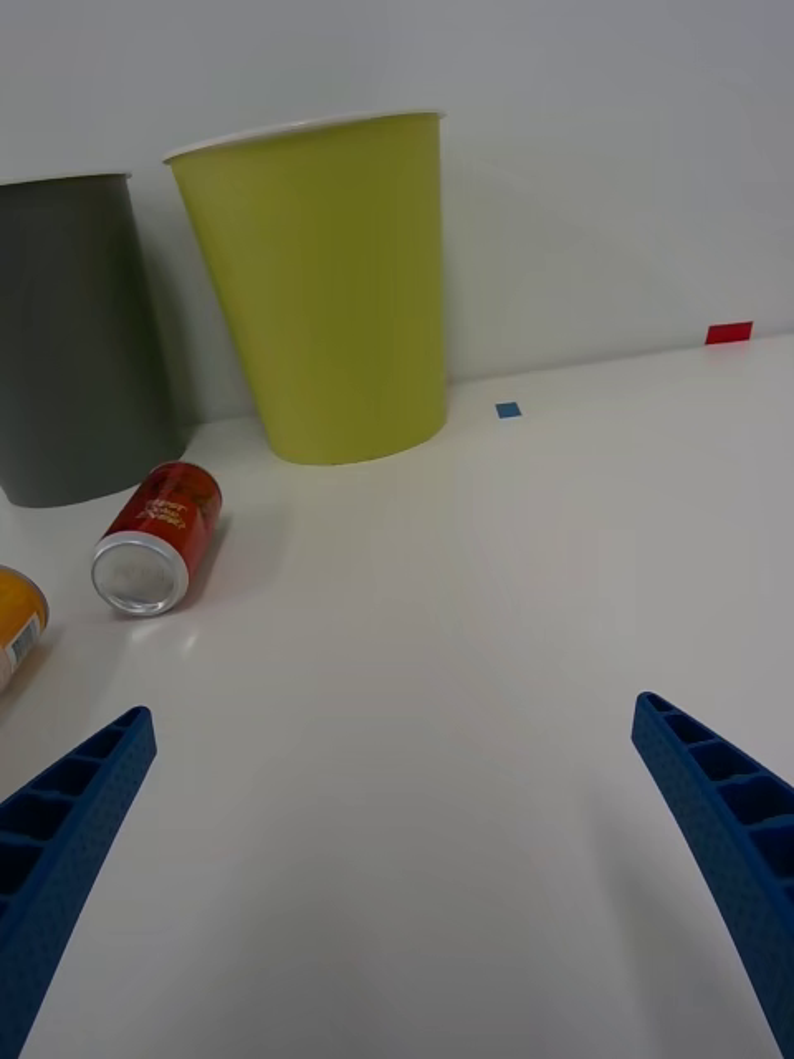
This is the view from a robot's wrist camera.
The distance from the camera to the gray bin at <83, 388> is 498 mm.
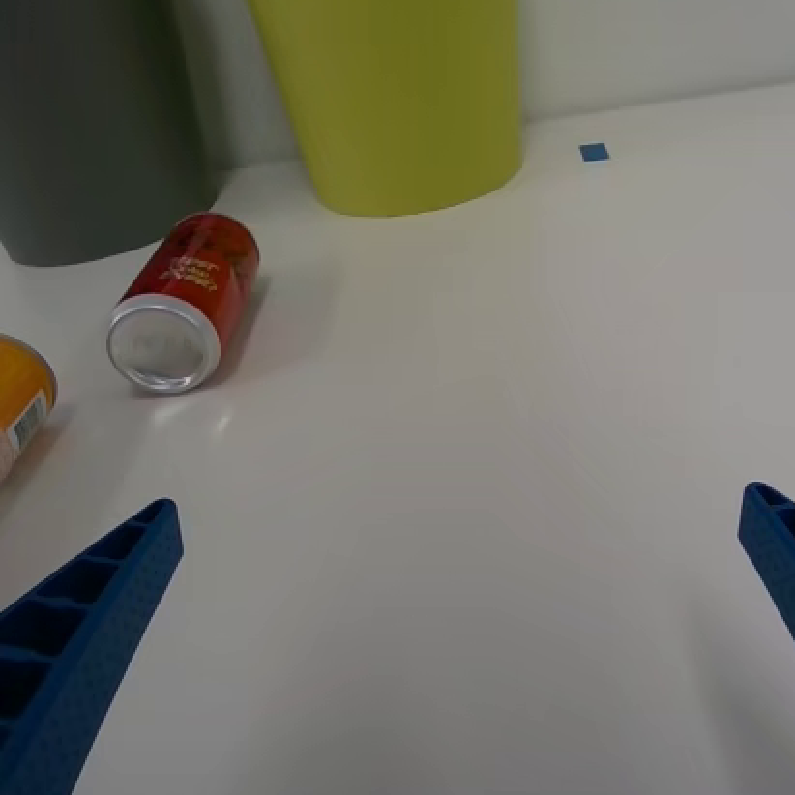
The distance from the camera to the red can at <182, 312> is 336 mm.
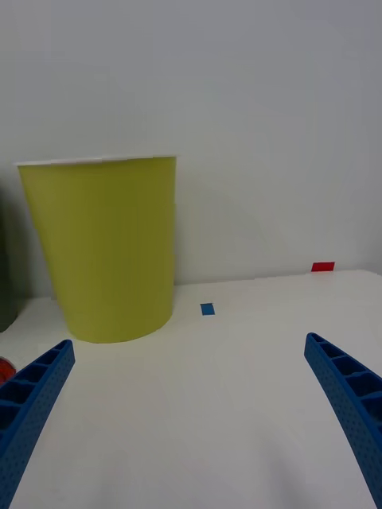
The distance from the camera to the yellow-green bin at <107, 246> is 362 mm.
